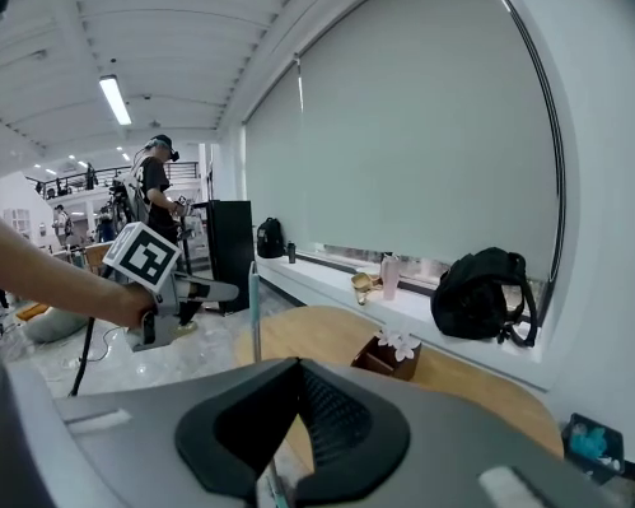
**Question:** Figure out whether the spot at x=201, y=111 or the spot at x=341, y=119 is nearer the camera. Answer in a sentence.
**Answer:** Between the spot at x=341, y=119 and the spot at x=201, y=111, the one closer to the camera is the spot at x=341, y=119.

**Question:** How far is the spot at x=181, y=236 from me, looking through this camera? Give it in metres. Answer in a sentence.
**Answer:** The distance between the lens and the spot at x=181, y=236 is 1.21 metres.

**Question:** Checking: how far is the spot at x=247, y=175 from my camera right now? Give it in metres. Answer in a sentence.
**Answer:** The z-distance from the camera to the spot at x=247, y=175 is 2.88 metres.

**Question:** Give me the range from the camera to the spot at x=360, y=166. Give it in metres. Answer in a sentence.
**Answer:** In camera coordinates, the spot at x=360, y=166 has a depth of 1.23 metres.

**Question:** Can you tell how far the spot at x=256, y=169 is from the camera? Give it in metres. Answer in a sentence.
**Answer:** The image puts the spot at x=256, y=169 at a depth of 2.57 metres.

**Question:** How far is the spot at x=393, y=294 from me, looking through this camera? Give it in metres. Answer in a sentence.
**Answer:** Seen from the camera, the spot at x=393, y=294 lies at a depth of 1.06 metres.

